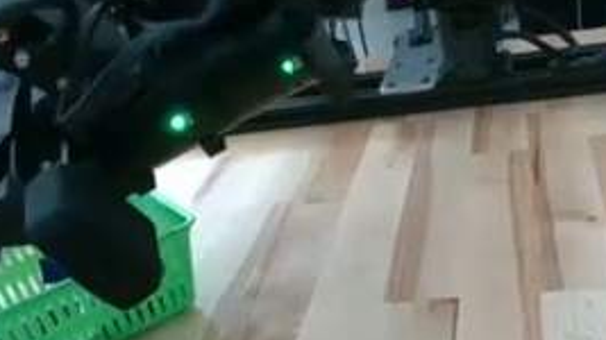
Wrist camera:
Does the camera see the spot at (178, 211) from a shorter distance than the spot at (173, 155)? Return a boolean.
False

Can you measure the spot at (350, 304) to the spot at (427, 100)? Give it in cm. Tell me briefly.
I get 27.6 cm.

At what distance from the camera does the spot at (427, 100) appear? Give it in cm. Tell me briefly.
I'd say 63.3 cm.

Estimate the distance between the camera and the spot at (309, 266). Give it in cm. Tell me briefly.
45.5 cm from the camera.

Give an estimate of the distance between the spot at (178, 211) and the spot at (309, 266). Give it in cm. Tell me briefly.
They're about 8.6 cm apart.

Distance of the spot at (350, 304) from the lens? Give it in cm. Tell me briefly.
It's roughly 40.6 cm from the lens.

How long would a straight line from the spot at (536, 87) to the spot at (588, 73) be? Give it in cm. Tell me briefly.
Just about 4.3 cm.

